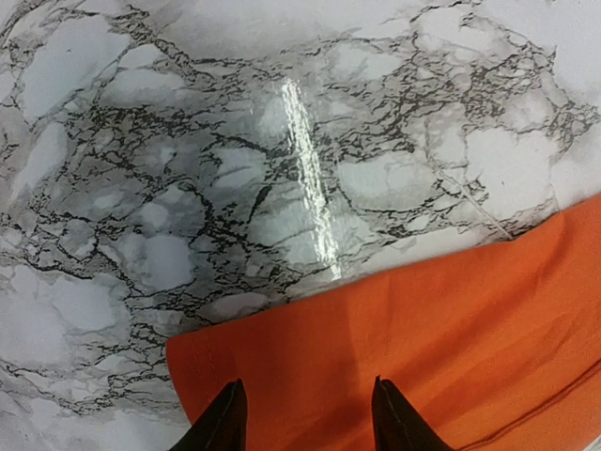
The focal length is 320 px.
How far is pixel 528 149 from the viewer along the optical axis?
4.90 inches

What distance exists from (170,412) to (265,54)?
15.5 centimetres

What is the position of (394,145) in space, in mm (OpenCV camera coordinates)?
(34, -33, 116)

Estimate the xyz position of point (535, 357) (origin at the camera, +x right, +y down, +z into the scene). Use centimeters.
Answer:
(12.6, 6.9, 13.4)

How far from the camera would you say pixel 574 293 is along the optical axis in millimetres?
131

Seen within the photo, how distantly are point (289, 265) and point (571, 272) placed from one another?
0.15m

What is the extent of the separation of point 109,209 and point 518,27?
0.21 metres

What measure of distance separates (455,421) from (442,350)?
0.05 metres

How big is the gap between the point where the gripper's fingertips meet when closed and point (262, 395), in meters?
0.03

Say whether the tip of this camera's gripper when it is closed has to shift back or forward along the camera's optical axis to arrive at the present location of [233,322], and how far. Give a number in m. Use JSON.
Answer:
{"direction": "forward", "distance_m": 0.021}

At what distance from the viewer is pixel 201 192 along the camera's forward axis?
109 mm

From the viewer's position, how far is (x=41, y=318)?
0.10 metres

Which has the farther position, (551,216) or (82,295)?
(551,216)

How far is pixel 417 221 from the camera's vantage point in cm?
12.1

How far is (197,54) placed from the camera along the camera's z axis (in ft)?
0.34

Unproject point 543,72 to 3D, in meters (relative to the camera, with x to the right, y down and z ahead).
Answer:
(0.126, -0.085, 0.122)

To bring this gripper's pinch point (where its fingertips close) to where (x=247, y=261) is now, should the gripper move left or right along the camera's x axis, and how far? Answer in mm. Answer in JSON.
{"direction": "left", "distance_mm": 23}

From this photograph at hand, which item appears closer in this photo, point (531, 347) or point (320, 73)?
point (320, 73)

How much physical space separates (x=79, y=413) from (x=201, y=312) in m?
0.10

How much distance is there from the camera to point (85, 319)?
108mm

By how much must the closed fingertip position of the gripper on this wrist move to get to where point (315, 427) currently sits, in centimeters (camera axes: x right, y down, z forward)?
(0.3, 3.1, 2.6)

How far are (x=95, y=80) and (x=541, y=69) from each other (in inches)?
8.37

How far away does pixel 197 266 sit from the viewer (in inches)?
4.41

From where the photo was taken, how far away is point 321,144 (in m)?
0.11
